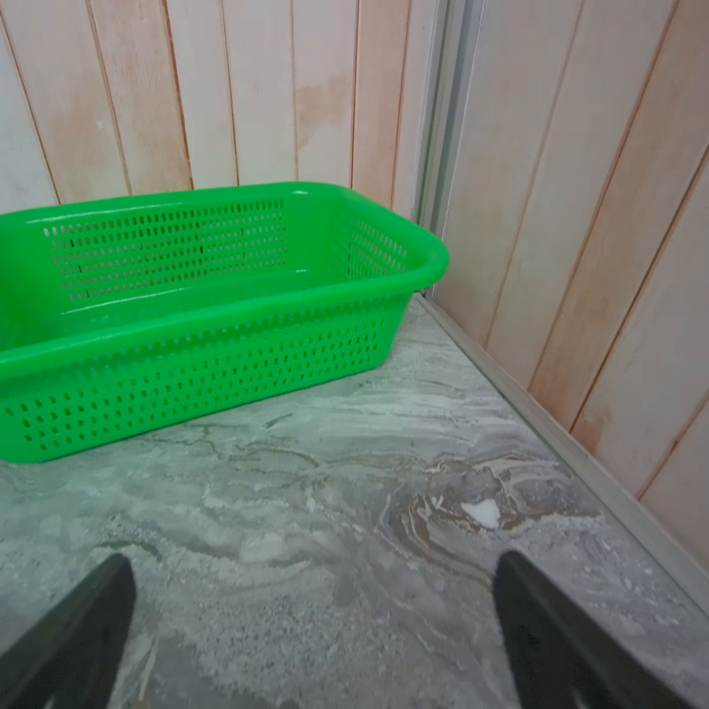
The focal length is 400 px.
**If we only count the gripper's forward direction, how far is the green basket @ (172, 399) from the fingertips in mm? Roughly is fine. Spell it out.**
one hundred fifty-seven millimetres

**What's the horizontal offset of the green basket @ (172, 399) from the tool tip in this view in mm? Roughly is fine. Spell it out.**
left: eighty-nine millimetres

